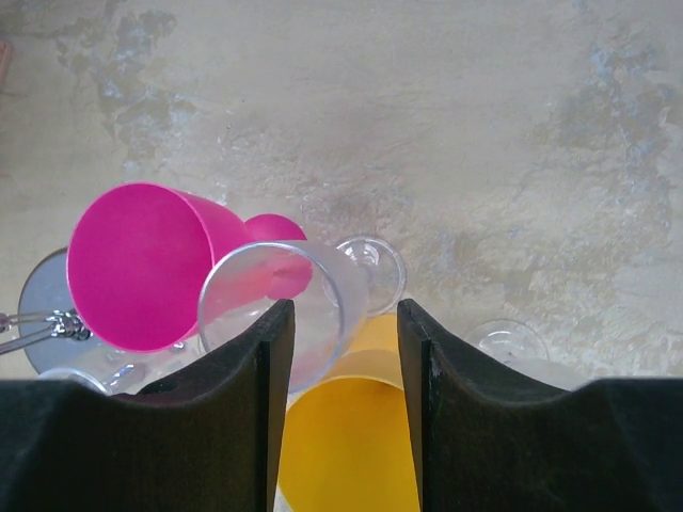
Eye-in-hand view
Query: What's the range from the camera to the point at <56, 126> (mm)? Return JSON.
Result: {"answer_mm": 398}
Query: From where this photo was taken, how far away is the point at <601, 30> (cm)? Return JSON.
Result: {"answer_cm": 30.7}
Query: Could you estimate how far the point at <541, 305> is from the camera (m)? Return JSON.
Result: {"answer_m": 0.322}
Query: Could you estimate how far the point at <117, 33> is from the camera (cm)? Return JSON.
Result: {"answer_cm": 38.2}
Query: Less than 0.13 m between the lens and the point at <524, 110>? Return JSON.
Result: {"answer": false}
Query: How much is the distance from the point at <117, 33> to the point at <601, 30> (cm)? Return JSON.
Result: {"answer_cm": 40.9}
